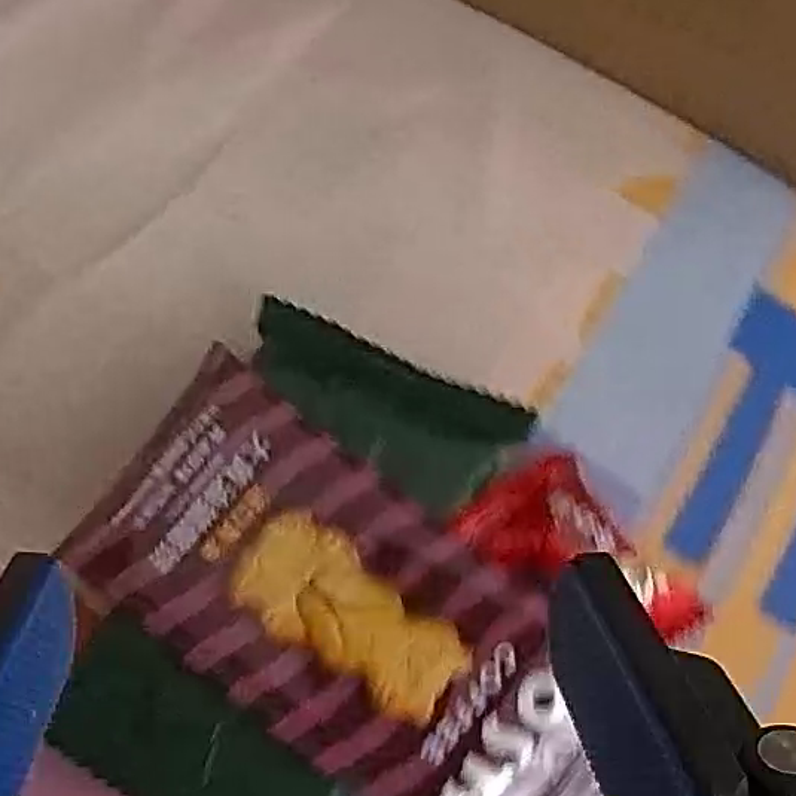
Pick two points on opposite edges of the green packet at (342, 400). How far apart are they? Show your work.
Physical size ≈ 4.6 cm
Edge pixels: (253, 361), (495, 469)
Apparent size = √((495 − 253)² + (469 − 361)²) = 265 px
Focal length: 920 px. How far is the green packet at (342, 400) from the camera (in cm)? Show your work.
Depth = focal length × physical size / apparent size = 920 × 4.6 / 265 = 16.0 cm
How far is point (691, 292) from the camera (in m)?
0.18
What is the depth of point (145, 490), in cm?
14.1
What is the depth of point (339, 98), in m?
0.20
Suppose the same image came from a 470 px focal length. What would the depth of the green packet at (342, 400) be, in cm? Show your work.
Depth = focal length × physical size / apparent size = 470 × 4.6 / 265 = 8.2 cm
